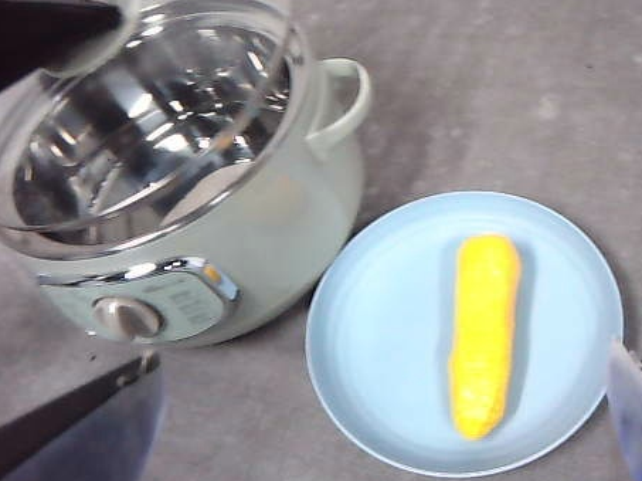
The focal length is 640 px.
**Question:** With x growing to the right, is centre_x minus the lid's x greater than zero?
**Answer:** Yes.

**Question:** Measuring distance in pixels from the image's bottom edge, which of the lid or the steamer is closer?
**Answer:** The steamer.

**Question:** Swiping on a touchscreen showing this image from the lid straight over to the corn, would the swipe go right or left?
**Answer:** Right.

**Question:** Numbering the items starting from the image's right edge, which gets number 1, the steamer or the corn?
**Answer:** The corn.

